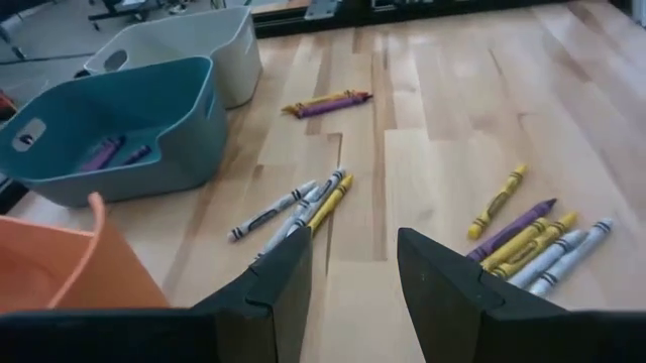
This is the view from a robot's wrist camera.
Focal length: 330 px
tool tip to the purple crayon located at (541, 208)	20.1 centimeters
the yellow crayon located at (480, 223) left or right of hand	Right
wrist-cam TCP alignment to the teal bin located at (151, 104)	22.0 centimeters left, 1.3 centimeters up
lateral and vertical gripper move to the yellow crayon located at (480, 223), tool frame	10.5 centimeters right, 5.4 centimeters down
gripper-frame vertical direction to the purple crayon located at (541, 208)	Down
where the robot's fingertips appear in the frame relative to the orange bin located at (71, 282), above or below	Above
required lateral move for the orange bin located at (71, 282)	Left
